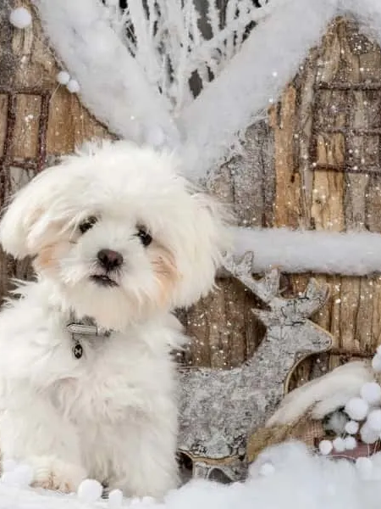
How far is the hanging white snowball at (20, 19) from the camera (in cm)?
206.2
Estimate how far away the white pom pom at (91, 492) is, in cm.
153.1
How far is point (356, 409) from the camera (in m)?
1.85
